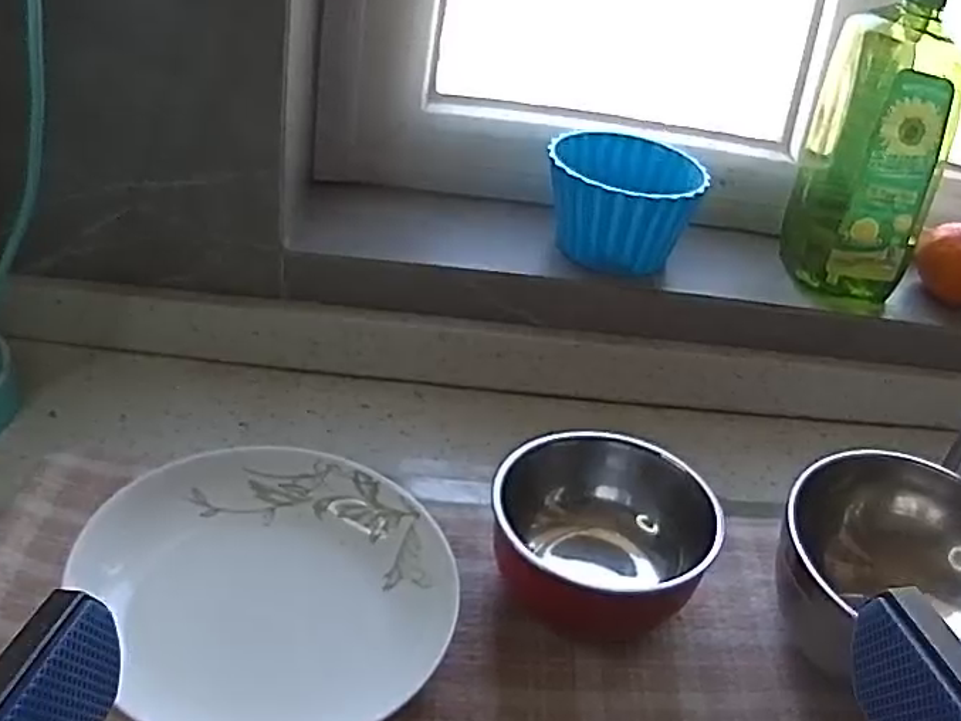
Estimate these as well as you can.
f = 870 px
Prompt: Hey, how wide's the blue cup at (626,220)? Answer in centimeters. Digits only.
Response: 9.5

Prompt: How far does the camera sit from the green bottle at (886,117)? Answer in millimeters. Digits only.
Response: 518

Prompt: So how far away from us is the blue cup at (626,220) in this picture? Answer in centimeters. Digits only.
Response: 55.5

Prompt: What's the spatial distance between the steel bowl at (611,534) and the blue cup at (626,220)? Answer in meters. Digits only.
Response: 0.215

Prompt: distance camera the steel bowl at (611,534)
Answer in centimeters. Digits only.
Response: 43.6

